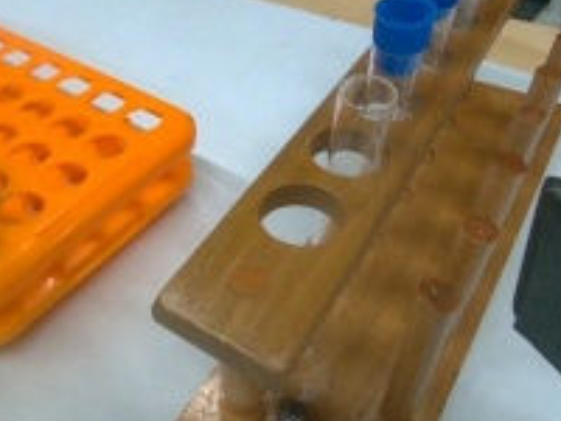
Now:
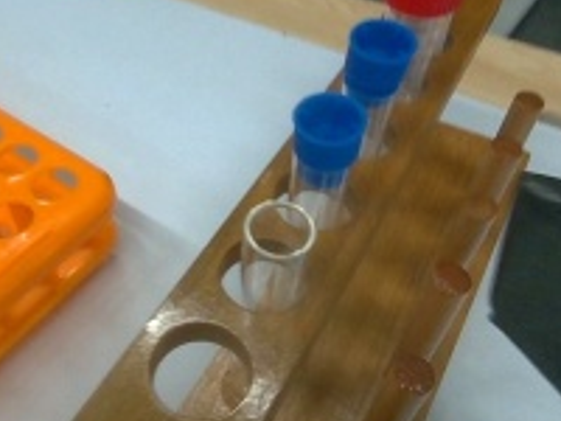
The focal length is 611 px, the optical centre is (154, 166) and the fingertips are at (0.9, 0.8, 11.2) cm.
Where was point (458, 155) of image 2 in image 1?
[503, 109]
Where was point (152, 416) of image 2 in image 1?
[265, 242]
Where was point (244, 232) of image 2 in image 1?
[335, 101]
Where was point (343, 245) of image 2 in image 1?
[414, 130]
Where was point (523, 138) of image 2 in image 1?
out of view
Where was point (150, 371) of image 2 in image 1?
[258, 218]
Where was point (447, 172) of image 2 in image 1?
[493, 123]
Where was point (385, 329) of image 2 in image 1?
[443, 245]
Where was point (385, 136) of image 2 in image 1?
[442, 57]
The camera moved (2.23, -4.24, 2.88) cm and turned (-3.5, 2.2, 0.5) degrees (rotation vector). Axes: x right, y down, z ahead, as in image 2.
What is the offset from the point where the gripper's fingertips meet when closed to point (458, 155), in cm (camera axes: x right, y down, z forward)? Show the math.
Same point in image 1: (503, 109)
Lens distortion: small
With the camera's turn undone = (503, 109) rotated by (3.5, -2.2, -0.5) degrees = (474, 70)
Disparity in y = 70 - 155 = -85 px
Pixels from centre = 70 - 166 = -96 px
Depth = (focal length · move down - pixels from centre · move ahead) / disparity = (611 · (-4.24) - (-96) · 2.88) / (-85) = (-2590.64 - (-276.48)) / (-85) = -2314.16 / (-85) = 27.2 cm
Right of the camera = (x - centre x) · depth / focal length = (458 - 154) · 27.2 / 611 = 13.5 cm
Down from the camera = (y - centre y) · depth / focal length = (155 - 166) · 27.2 / 611 = -0.5 cm
Offset = (right, down, depth) - fingertips = (13.5, -0.5, 27.2) - (0.9, 0.8, 11.2) = (12.6, -1.3, 16.0) cm
Between the fingers? no
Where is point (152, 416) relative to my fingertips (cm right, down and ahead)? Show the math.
Same point in image 1: (265, 242)
Lens distortion: small
With the camera's turn undone = (265, 242) rotated by (3.5, -2.2, -0.5) degrees = (241, 203)
Disparity in y = 203 - 416 = -213 px
Pixels from centre = 203 - 166 = 37 px
Depth = (focal length · move down - pixels from centre · move ahead) / disparity = (611 · (-4.24) - 37 · 2.88) / (-213) = (-2590.64 - 106.56) / (-213) = -2697.2 / (-213) = 12.7 cm
Right of the camera = (x - centre x) · depth / focal length = (152 - 154) · 12.7 / 611 = 0.0 cm
Down from the camera = (y - centre y) · depth / focal length = (416 - 166) · 12.7 / 611 = 5.2 cm
Offset = (right, down, depth) - fingertips = (0.0, 5.2, 12.7) - (0.9, 0.8, 11.2) = (-0.9, 4.4, 1.5) cm
Between the fingers? no
